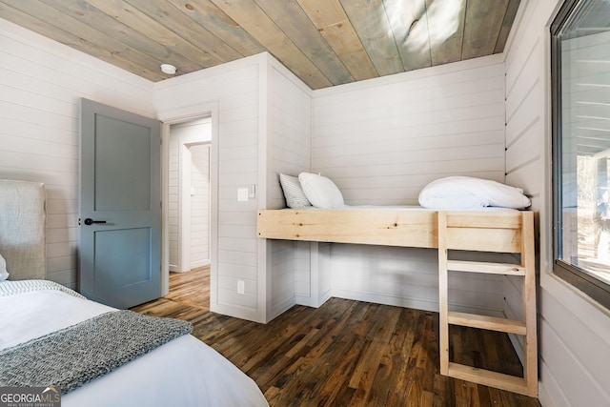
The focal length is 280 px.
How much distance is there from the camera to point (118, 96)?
272 cm

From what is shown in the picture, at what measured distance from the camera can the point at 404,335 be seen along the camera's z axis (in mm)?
2184

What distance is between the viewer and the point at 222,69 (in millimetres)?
2623

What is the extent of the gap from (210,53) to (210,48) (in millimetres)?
101

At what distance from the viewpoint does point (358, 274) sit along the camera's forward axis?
297 centimetres

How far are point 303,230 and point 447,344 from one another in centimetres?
117

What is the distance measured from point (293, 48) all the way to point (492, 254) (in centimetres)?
249

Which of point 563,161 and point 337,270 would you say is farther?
point 337,270

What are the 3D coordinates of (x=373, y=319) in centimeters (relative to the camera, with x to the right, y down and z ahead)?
(61, 104, 248)

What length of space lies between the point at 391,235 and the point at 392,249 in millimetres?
1085

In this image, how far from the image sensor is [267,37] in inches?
85.6

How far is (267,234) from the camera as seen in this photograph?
2.29 meters

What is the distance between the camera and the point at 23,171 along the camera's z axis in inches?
82.7

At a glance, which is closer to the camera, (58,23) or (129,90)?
(58,23)

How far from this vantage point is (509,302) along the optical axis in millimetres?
2145

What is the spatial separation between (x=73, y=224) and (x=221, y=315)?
151cm

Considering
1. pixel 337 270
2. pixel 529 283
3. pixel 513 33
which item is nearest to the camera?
pixel 529 283

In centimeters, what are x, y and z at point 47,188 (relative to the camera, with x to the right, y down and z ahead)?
(-207, -12, 222)

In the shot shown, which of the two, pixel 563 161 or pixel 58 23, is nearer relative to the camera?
pixel 563 161

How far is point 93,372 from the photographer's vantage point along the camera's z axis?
0.60 meters

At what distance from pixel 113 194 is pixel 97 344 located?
7.42ft

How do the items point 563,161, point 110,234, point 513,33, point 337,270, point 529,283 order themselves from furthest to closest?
1. point 337,270
2. point 110,234
3. point 513,33
4. point 529,283
5. point 563,161

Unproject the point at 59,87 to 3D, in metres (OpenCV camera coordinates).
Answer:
(-2.03, -0.96, 2.29)
